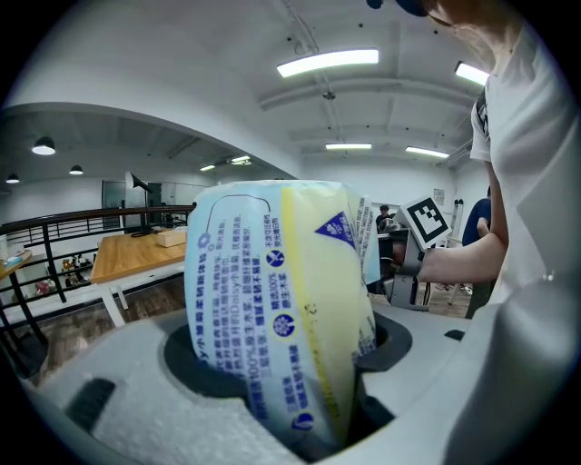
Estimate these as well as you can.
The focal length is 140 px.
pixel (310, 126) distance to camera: 11 ft
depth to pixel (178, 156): 16 ft
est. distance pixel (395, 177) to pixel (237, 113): 16 ft
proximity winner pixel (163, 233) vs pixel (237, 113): Pixel (163, 233)
